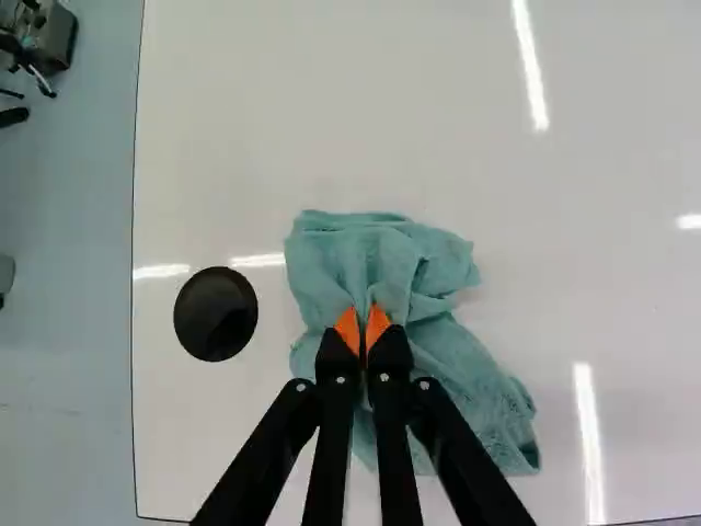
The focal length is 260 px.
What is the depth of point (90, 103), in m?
1.355
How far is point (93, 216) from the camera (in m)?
1.266
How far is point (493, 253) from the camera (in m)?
0.200
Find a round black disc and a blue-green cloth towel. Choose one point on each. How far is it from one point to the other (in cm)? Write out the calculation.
Round black disc: at (215, 312), depth ≈ 23.0 cm
Blue-green cloth towel: at (356, 260), depth ≈ 18.3 cm
Difference across the image ≈ 13.3 cm
Depth difference = 23.0 − 18.3 = 4.7 cm
Distance = √(difference across the image² + depth difference²) = √(13.3² + 4.7²) = 14.1 cm
